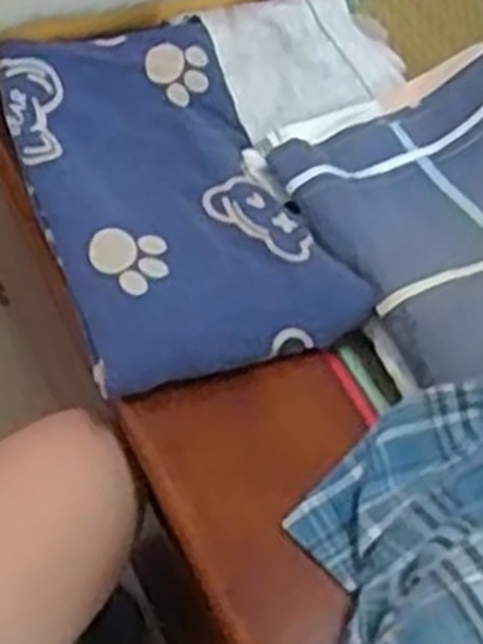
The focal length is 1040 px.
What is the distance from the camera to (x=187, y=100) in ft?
2.218

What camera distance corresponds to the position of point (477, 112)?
0.675 metres

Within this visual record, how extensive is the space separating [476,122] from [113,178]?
0.237 m

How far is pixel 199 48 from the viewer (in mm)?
680

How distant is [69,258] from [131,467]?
4.82 inches

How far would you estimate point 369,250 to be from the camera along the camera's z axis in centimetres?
60.9

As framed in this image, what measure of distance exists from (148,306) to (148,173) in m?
0.102

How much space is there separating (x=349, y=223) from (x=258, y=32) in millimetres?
210

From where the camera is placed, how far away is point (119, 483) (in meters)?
0.584

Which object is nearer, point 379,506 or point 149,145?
point 379,506

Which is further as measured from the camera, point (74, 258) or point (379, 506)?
point (74, 258)

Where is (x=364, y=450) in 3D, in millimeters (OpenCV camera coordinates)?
(62, 64, 555)

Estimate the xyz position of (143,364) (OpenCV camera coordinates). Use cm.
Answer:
(-5.3, 2.3, 57.2)

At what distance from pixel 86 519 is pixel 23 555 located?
0.125 ft

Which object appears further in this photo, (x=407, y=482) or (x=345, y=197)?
(x=345, y=197)

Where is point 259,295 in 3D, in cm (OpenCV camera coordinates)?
(1.0, -1.5, 58.5)

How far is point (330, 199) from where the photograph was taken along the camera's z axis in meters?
0.629

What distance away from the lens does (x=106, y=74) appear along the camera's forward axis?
66.6 cm

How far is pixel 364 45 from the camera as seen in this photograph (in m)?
0.740

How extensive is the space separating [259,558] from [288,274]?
152 millimetres

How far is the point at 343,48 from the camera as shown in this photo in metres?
0.738
